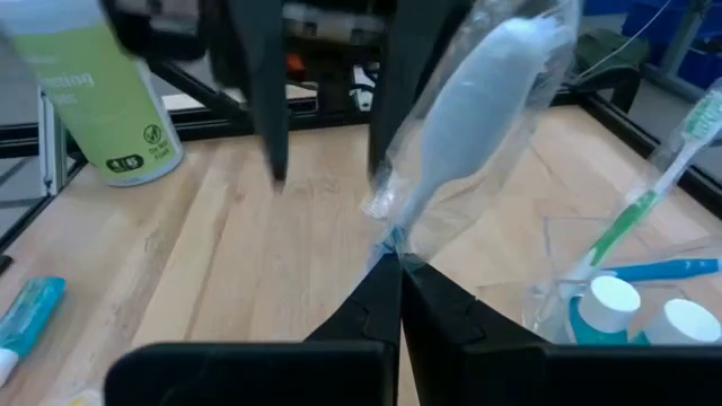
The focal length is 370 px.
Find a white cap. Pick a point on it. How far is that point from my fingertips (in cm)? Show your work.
Where the fingertips would meet: pixel (398, 266), depth ≈ 10.9 cm
White cap: pixel (610, 302), depth ≈ 18.0 cm
Ahead = object depth - fingertip depth = 18.0 - 10.9 = 7.1 cm
Right of the fingertips ≈ 11.3 cm
Down from the fingertips ≈ 3.0 cm
Straight-line distance = sqrt(ahead^2 + right^2 + down^2) = sqrt(7.1^2 + 11.3^2 + 3.0^2) = 13.7 cm
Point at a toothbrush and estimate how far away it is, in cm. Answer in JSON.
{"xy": [703, 122], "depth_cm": 20.5}
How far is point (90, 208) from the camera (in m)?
0.43
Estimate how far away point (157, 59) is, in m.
0.17
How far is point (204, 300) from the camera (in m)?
0.31
